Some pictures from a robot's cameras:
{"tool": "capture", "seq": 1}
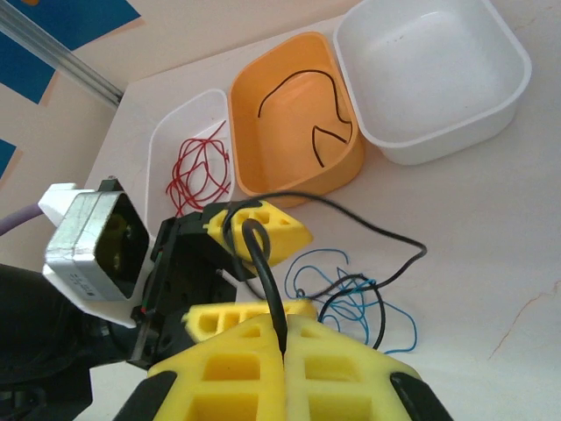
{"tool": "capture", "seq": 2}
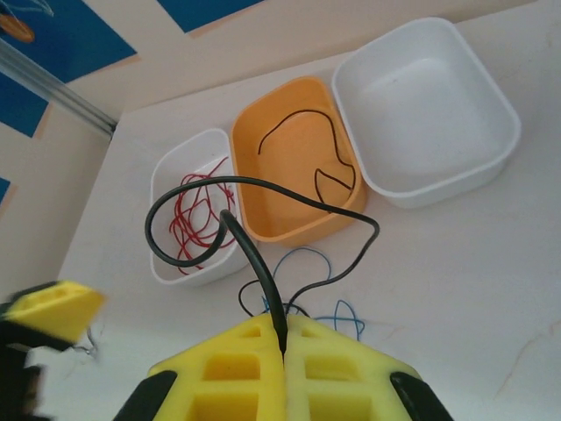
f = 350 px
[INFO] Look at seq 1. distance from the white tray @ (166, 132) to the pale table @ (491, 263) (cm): 51.5
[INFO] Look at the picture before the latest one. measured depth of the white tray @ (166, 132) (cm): 59.5
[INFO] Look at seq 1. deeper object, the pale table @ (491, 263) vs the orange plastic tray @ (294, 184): orange plastic tray
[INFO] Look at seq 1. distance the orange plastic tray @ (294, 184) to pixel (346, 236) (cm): 8.8
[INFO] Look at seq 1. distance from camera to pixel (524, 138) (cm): 34.8
